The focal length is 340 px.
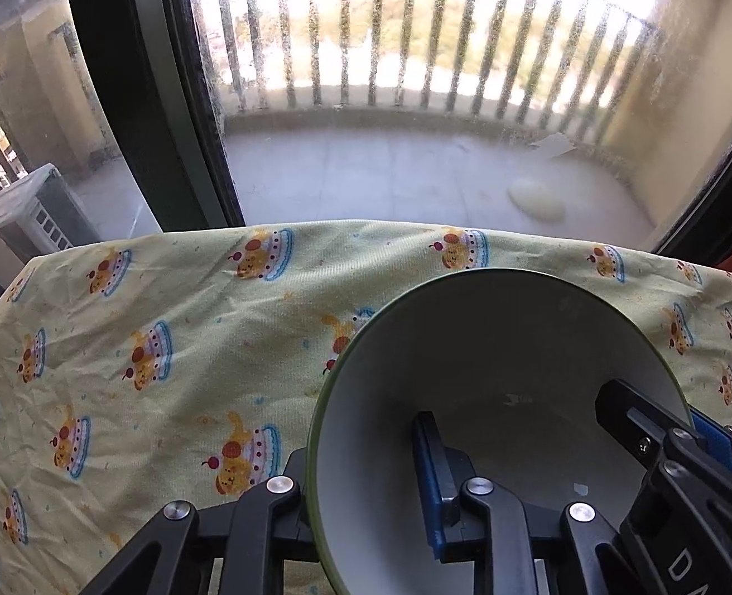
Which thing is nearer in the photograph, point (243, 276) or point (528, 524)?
point (528, 524)

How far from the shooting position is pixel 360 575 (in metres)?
0.06

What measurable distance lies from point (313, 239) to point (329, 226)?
1.4 cm

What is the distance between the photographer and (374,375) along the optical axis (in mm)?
91

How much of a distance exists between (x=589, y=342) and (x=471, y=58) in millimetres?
329

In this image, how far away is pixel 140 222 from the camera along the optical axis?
125.6cm

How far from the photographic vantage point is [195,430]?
0.14m

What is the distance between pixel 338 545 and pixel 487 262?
17.3cm

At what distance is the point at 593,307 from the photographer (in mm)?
102

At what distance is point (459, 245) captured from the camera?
0.20 m

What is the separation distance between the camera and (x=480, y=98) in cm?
32.7

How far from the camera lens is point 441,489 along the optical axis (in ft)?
0.24

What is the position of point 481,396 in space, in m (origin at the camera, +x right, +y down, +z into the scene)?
(0.041, 0.035, 0.114)

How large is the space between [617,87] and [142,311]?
20.48 inches

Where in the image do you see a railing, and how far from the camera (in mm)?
[400,53], 288 mm

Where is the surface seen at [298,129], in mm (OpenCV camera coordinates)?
(-79, -198, 362)

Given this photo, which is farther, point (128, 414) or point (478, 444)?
point (128, 414)

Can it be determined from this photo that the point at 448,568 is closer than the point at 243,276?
Yes
